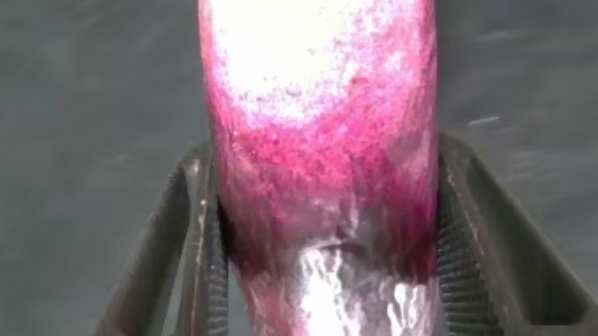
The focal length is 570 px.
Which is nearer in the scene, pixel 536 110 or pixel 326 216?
pixel 326 216

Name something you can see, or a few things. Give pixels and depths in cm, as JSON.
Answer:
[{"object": "purple aubergine", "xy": [319, 71], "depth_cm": 7.9}]

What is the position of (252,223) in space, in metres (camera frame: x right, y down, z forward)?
(-0.008, 0.009, 0.094)

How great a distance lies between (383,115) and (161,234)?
39 millimetres

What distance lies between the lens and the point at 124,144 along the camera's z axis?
165mm

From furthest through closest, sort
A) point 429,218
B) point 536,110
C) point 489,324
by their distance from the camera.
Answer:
1. point 536,110
2. point 429,218
3. point 489,324

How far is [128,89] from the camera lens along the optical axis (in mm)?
154

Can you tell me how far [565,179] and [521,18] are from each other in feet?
0.225

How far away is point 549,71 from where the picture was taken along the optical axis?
17.1cm

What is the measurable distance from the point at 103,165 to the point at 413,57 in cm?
11.5

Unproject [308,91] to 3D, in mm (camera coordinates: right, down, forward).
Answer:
(1, -11, 80)

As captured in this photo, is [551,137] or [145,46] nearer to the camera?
[145,46]

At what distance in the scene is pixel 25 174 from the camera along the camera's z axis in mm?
166

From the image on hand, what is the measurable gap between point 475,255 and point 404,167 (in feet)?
0.055

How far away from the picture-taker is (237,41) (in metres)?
0.081

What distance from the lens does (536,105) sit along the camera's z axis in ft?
0.583

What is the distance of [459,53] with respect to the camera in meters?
0.162

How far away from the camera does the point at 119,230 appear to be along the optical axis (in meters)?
0.186
